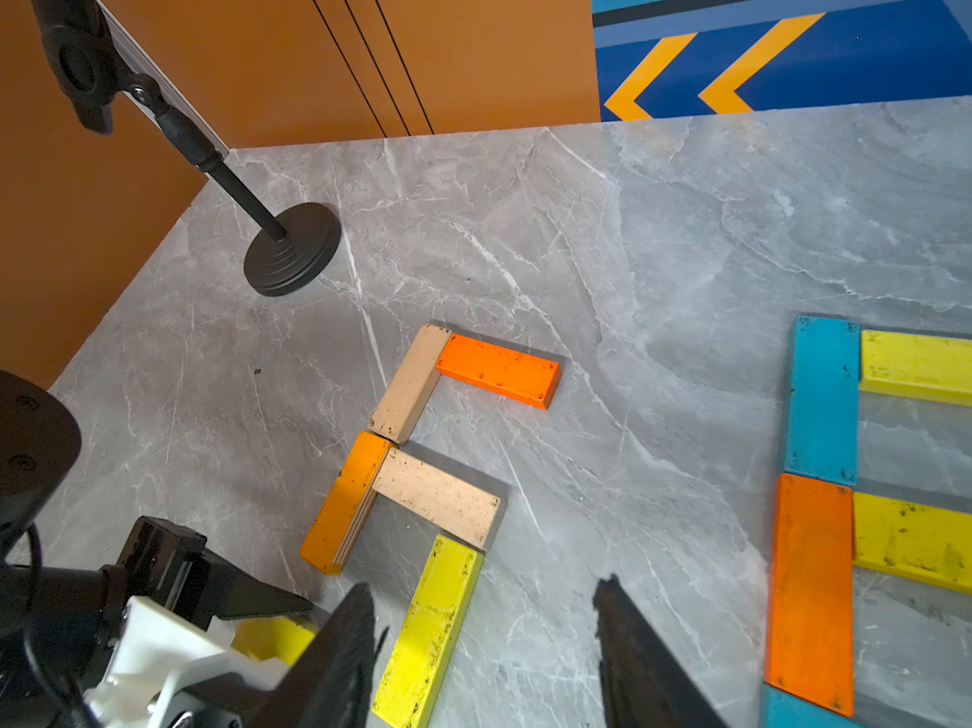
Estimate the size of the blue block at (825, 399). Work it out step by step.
Physical size ≈ 8.8 cm
Opposite edges: (819, 479), (832, 318)
Size in the image = √((832 − 819)² + (479 − 318)²) = 162 px
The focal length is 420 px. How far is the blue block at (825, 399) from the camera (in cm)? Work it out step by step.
Depth = focal length × physical size ÷ size in the image = 420 × 8.8 ÷ 162 = 22.8 cm
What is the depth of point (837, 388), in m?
0.223
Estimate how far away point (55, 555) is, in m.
0.373
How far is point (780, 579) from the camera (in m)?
0.195
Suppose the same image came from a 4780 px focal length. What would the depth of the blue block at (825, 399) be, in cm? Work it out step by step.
Depth = focal length × physical size ÷ size in the image = 4780 × 8.8 ÷ 162 = 259.7 cm
